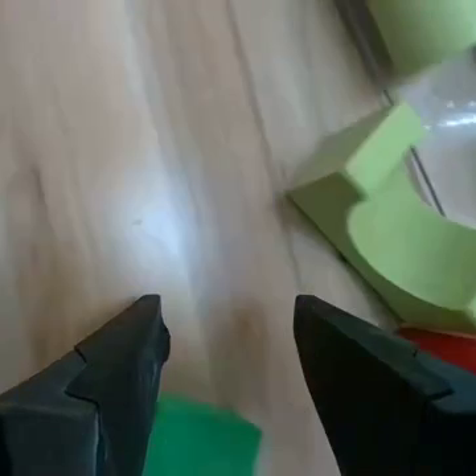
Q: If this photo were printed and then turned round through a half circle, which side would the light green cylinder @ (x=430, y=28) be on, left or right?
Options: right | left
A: left
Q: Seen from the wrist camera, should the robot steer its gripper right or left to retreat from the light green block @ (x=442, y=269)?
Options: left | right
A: left
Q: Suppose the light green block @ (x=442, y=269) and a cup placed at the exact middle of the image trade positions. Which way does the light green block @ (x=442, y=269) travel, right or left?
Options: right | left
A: left
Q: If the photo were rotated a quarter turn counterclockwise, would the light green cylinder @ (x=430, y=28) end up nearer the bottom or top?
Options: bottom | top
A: top
